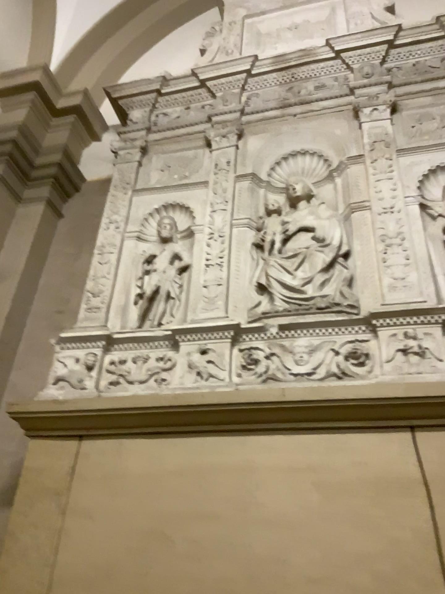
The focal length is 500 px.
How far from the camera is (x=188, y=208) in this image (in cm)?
256

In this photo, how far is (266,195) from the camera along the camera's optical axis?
2.49 metres

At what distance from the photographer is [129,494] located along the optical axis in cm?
174

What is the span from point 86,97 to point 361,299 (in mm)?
2289

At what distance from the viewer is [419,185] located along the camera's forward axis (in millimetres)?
2254

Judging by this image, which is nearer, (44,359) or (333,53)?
(44,359)

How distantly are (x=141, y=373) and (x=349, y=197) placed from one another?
4.10ft

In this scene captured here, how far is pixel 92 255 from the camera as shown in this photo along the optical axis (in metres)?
2.57

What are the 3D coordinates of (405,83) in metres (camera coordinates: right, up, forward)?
(0.96, 1.11, 2.62)

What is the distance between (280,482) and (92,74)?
3153 millimetres

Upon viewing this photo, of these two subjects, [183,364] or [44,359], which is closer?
[183,364]

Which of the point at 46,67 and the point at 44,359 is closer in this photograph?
the point at 44,359

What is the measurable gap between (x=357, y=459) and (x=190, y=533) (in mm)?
592

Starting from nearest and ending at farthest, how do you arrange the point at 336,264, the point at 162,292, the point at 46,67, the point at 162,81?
1. the point at 336,264
2. the point at 162,292
3. the point at 162,81
4. the point at 46,67

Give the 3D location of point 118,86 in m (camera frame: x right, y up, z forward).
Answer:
(-0.67, 1.33, 3.18)

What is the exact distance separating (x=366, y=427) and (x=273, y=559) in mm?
505

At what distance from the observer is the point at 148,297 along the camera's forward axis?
2.32 metres

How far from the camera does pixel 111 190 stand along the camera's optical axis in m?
2.72

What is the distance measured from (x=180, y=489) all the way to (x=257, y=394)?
1.36 feet

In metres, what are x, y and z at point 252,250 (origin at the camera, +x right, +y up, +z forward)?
(0.13, 0.21, 2.29)

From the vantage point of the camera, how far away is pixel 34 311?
262 cm

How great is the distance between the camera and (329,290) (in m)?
2.05

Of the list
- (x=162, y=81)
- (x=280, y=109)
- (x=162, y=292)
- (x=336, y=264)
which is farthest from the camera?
(x=162, y=81)
